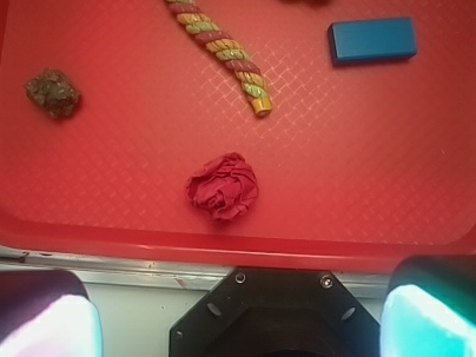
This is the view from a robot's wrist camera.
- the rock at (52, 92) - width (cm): 4
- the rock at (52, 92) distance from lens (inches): 11
